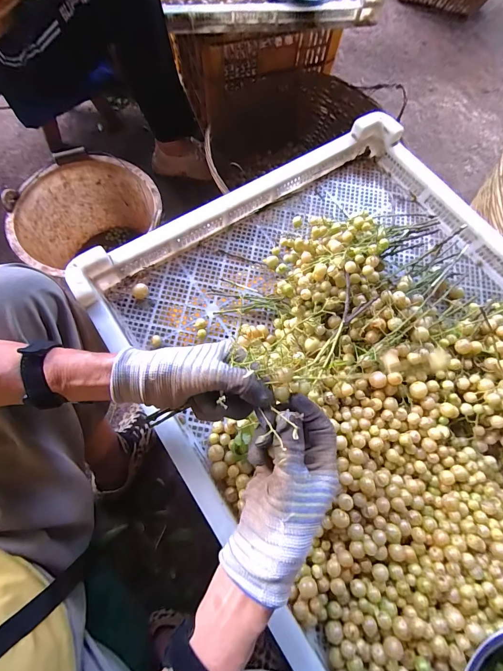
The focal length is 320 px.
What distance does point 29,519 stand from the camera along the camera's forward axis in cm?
38.3

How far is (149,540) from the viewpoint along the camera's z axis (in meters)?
0.64

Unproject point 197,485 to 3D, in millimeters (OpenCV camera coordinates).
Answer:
(-63, 172, 366)

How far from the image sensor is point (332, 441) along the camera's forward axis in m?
0.30

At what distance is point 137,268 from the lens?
47.9 cm

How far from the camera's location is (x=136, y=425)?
65.7 cm

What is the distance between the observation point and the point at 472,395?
0.43 metres

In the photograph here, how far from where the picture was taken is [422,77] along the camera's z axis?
4.162ft

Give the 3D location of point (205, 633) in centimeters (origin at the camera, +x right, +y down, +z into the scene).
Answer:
(-3.8, 23.8, 25.8)

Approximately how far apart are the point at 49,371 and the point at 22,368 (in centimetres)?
2.6

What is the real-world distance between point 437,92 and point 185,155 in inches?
40.48

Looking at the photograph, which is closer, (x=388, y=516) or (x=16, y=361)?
(x=16, y=361)

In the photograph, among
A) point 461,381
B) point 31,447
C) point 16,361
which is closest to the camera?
point 16,361

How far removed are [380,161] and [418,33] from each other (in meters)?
1.35

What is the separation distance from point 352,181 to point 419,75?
1129 mm

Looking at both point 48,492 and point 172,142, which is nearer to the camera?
point 48,492

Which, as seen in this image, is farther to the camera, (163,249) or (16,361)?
(163,249)

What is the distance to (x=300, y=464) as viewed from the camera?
27.2cm

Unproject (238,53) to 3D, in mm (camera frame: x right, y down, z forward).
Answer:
(-37, -771, 862)

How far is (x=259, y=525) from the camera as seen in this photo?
0.864 ft

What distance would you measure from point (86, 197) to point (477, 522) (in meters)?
1.00

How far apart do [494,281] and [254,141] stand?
825 millimetres

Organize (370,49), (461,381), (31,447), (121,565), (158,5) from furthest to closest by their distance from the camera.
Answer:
(370,49)
(158,5)
(121,565)
(461,381)
(31,447)
